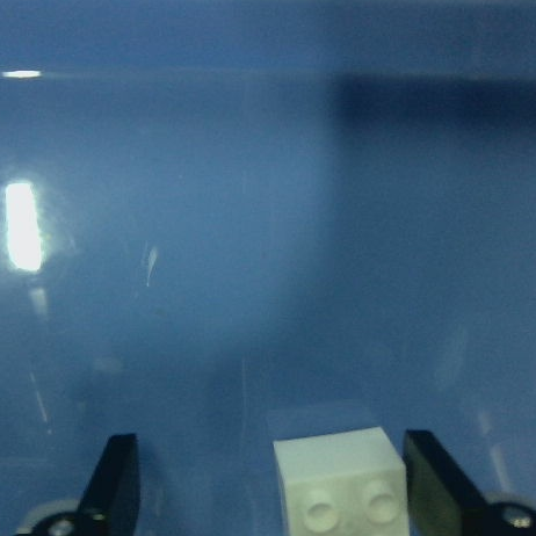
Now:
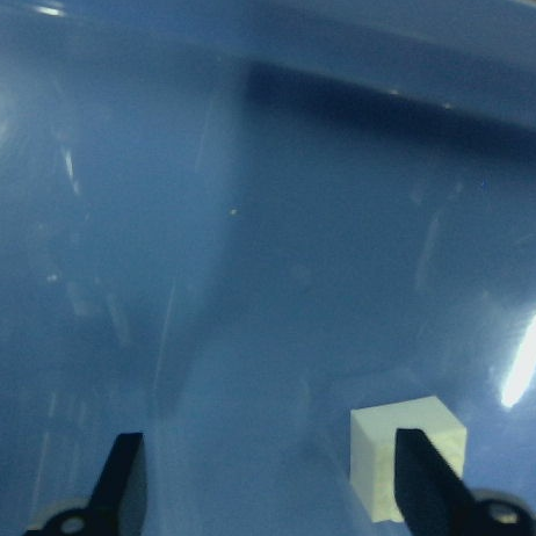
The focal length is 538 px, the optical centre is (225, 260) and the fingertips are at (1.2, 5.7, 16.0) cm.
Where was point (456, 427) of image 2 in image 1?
[392, 464]
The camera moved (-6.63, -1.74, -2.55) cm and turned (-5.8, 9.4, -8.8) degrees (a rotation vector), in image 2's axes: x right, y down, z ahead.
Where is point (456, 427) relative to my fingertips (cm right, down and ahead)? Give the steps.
Match in image 1: (392, 464)
Lens distortion: small
Corrected for the turn = (392, 464) rotated by (5.8, -9.4, 8.8) degrees = (269, 414)
Parallax in x = 269 - 456 = -187 px
Pixels from centre = 269 - 225 = 44 px
Depth = (focal length × move right - pixels from centre × move ahead) / parallax = (538 × (-6.63) - 44 × (-2.55)) / (-187) = (-3566.94 - (-112.2)) / (-187) = -3454.74 / (-187) = 18.5 cm
Right of the camera = (x - centre x) × depth / focal length = (456 - 225) × 18.5 / 538 = 7.9 cm
Down from the camera = (y - centre y) × depth / focal length = (427 - 260) × 18.5 / 538 = 5.7 cm
Offset = (right, down, depth) - fingertips = (7.9, 5.7, 18.5) - (1.2, 5.7, 16.0) = (6.7, 0.0, 2.5) cm
Between the fingers? no
